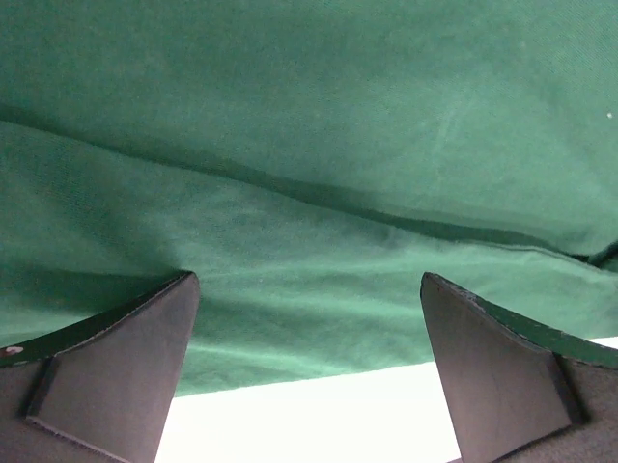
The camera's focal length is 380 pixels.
Fingertips to the green cloth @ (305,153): how far?
(A) 3.5 centimetres
(B) 2.4 centimetres
(C) 5.0 centimetres
C
